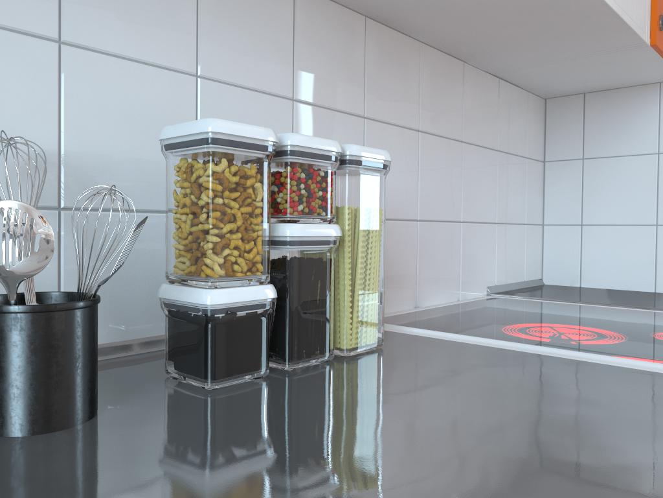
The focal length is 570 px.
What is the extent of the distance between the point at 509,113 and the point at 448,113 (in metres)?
0.33

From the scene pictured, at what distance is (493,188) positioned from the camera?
1.46m

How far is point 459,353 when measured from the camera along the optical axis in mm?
735

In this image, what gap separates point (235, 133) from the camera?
1.83 feet

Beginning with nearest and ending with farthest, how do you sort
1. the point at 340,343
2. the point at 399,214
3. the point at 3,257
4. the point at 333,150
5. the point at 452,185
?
the point at 3,257 < the point at 333,150 < the point at 340,343 < the point at 399,214 < the point at 452,185

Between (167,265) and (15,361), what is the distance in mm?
193

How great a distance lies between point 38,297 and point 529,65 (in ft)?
4.04

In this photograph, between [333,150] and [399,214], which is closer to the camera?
[333,150]

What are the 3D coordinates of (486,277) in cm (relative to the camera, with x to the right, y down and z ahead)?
(43, 9, 144)

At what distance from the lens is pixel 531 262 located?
1.65 m

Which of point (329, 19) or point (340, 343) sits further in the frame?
point (329, 19)

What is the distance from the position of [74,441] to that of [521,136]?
1446 mm

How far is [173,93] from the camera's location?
753 millimetres

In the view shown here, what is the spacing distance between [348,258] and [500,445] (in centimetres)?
32

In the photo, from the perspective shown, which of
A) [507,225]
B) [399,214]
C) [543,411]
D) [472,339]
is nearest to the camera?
[543,411]

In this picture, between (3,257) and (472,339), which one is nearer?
(3,257)

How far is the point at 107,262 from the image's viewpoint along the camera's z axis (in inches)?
18.1

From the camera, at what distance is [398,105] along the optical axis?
3.73 ft

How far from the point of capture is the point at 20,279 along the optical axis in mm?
412

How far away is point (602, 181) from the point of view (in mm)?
1591

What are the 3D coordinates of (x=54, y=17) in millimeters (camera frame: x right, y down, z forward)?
(-288, -250, 637)

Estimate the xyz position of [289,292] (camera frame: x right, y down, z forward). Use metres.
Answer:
(-0.03, 0.05, 0.63)

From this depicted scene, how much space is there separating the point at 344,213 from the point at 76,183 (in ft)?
1.04
